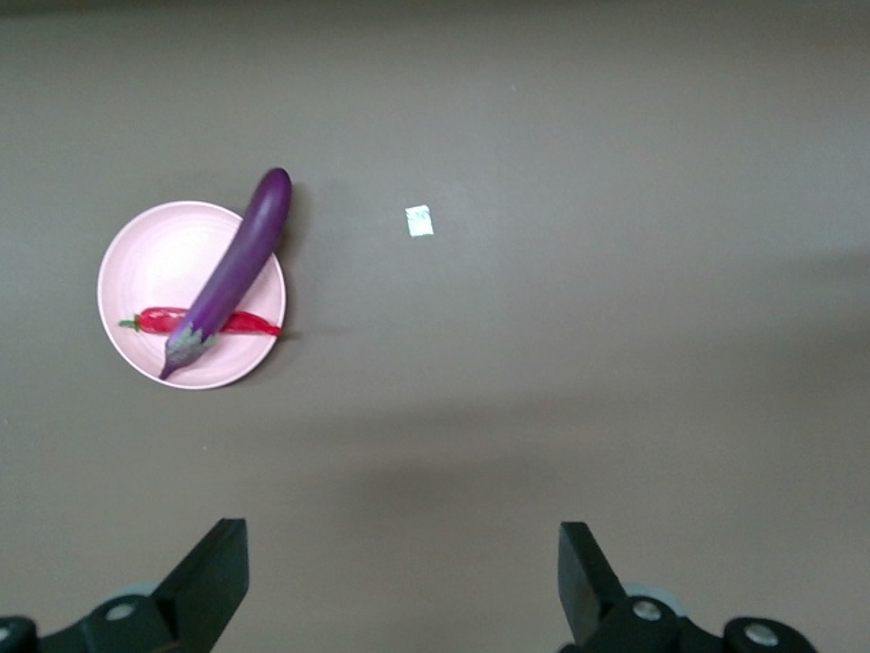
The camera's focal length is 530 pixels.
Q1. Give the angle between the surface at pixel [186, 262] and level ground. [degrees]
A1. 0

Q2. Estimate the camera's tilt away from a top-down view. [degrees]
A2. 4

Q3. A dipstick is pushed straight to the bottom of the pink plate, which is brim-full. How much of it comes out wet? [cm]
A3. 2

